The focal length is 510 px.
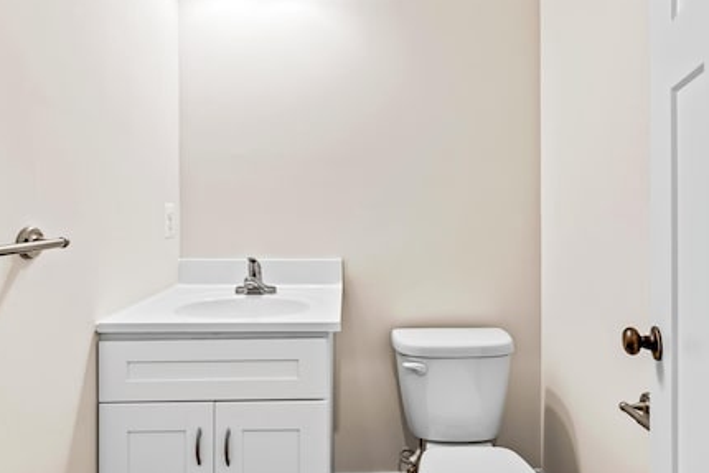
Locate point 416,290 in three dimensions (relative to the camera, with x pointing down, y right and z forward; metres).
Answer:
(0.20, 0.23, 1.91)

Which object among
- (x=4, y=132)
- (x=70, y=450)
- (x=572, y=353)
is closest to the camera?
(x=4, y=132)

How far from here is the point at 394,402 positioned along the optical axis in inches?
76.1

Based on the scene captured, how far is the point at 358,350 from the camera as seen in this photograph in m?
1.92

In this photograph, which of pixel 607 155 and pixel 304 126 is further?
pixel 304 126

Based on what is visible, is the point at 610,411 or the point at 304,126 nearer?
the point at 610,411

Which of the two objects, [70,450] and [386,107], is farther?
[386,107]

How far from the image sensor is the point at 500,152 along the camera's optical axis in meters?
1.90

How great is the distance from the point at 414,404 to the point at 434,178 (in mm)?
802

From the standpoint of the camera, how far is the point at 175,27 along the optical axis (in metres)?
1.83

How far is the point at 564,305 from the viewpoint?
172 centimetres

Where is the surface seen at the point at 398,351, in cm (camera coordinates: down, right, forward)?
(39, 15, 176)

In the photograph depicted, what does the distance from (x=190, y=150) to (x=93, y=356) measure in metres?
0.87

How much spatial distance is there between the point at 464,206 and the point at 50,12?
4.58ft

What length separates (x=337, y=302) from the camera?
5.18 ft

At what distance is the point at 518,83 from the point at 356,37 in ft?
2.08

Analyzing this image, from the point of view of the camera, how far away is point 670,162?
27.5 inches

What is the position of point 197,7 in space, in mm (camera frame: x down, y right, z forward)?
(-850, -582, 1857)

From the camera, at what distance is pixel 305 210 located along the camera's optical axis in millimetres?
1902

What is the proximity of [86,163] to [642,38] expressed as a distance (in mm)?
1370

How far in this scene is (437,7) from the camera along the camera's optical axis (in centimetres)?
187

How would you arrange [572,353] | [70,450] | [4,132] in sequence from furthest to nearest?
1. [572,353]
2. [70,450]
3. [4,132]

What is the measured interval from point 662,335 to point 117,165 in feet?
4.33
